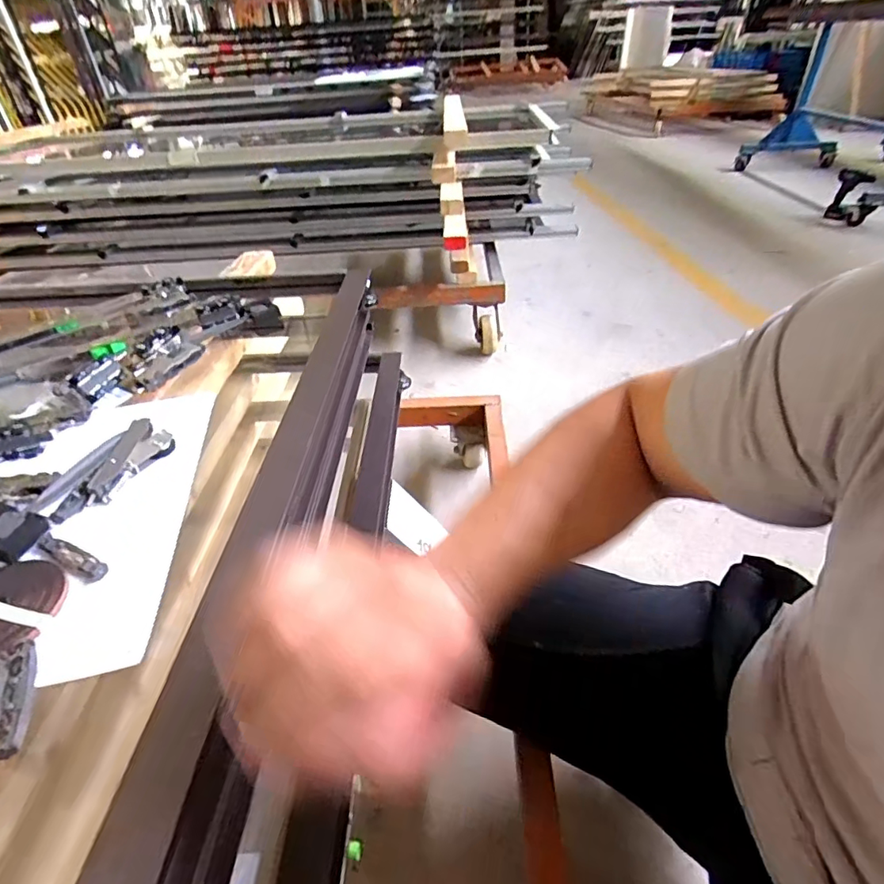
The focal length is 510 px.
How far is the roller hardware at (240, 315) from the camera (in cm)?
65.6
